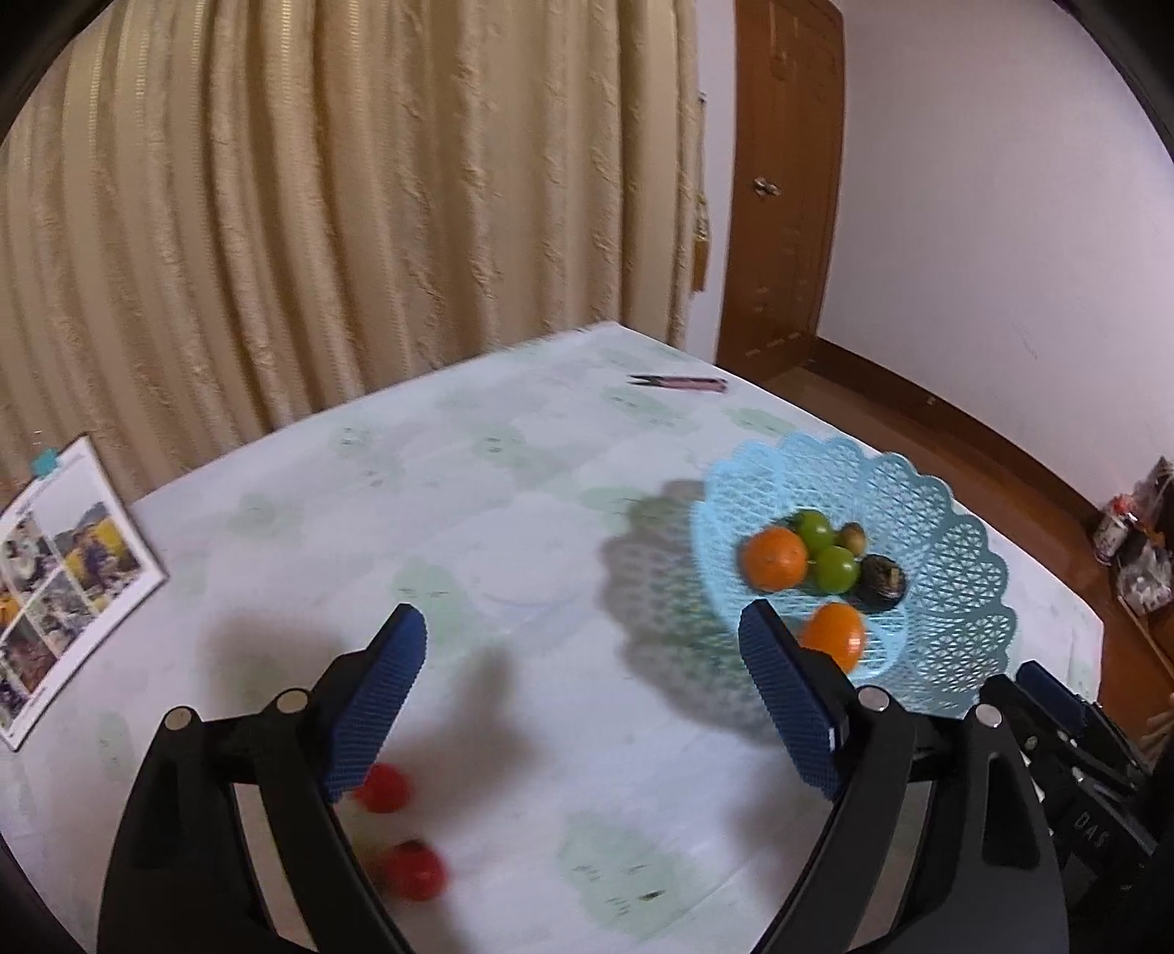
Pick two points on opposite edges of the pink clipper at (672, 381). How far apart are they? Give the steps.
Physical size ≈ 10.5 cm
Opposite edges: (629, 379), (727, 385)
Apparent size = sqrt((727 - 629)^2 + (385 - 379)^2) = 98 px
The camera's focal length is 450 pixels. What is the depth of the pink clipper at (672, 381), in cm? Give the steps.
Distance = focal length * physical size / apparent size = 450 * 10.5 / 98 = 48.2 cm
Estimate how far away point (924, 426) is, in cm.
191.7
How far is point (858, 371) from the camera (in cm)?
214.6
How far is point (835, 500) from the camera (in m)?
0.289
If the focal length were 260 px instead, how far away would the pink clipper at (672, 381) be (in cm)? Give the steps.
Distance = focal length * physical size / apparent size = 260 * 10.5 / 98 = 27.9 cm
